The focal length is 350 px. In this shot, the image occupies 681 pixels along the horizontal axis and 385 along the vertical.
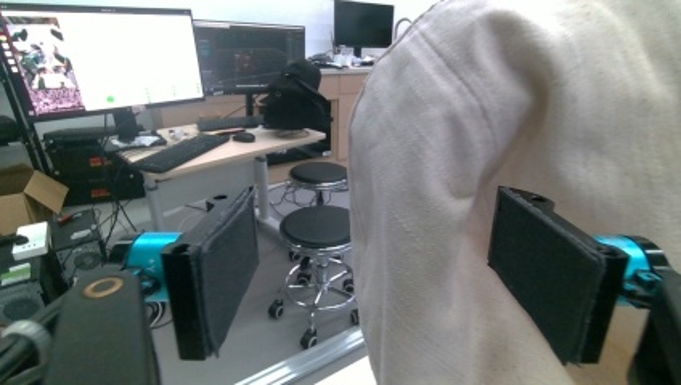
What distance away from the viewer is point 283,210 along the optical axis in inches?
91.62

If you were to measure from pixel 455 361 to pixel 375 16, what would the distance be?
349.6 cm

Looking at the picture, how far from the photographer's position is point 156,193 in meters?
1.548

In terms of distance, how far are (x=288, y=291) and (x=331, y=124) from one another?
1.603 m

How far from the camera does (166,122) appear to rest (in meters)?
2.104

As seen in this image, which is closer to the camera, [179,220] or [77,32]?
[77,32]

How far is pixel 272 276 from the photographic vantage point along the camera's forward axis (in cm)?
172.2

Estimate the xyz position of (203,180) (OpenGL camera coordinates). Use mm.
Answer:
(-695, 60, -1759)

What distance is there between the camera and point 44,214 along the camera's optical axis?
1.887m

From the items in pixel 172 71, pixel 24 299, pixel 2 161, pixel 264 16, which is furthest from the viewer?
pixel 264 16

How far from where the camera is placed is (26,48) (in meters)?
1.110

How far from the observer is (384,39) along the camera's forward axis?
3306mm

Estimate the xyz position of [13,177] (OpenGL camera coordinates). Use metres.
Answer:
(-1.862, 0.086, -1.970)

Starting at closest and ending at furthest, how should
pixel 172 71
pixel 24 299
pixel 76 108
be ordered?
pixel 24 299 → pixel 76 108 → pixel 172 71

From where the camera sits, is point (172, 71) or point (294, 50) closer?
point (172, 71)

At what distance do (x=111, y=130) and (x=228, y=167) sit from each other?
1022 mm

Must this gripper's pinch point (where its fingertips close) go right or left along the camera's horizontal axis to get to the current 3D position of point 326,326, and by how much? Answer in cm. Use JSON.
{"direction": "left", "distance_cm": 6.7}

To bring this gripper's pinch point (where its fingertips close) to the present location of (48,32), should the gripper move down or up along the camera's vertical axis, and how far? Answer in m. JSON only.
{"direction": "up", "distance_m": 0.530}

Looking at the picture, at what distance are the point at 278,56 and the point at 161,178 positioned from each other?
90.5 centimetres

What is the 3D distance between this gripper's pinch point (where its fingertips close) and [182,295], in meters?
0.062

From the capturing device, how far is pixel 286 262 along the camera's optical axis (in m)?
1.831

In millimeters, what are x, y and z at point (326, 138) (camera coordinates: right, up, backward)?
(-115, 443, -2883)

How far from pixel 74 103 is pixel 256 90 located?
75.8cm

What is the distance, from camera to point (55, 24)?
1137 millimetres

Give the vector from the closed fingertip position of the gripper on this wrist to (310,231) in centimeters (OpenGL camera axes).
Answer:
(-11.8, -13.5, -114.7)

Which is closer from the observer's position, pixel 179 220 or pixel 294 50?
pixel 294 50

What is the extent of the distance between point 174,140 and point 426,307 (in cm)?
155.4
